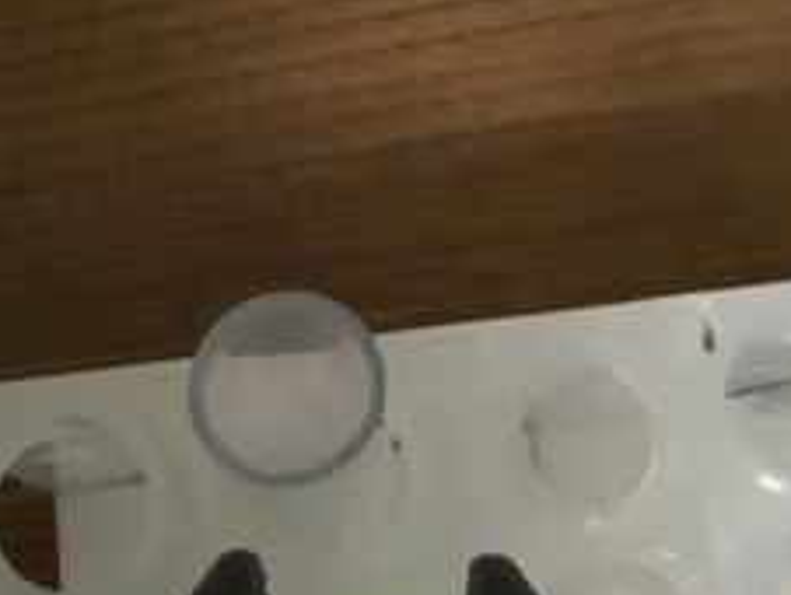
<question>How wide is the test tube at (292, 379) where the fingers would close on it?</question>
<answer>2 cm</answer>
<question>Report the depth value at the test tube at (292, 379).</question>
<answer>13 cm</answer>
